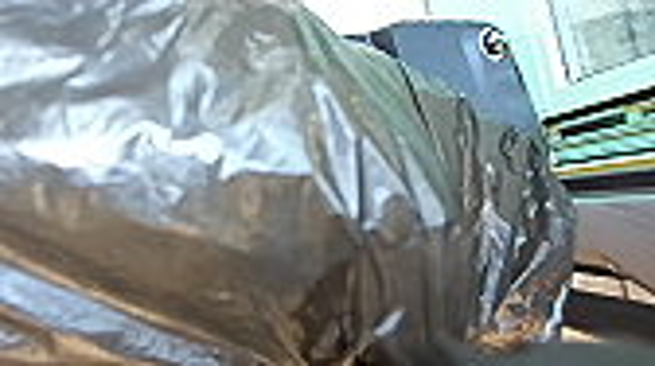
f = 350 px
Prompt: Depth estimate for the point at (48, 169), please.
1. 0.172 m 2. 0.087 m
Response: 2

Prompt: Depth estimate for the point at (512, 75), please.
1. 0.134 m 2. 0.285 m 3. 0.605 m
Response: 3

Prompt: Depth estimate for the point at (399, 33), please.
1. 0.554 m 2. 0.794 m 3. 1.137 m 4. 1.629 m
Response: 1

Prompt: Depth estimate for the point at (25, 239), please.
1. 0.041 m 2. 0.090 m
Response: 2

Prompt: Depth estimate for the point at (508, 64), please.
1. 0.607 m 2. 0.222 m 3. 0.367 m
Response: 1

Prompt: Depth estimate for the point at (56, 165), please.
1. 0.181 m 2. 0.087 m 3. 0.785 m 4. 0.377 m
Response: 2

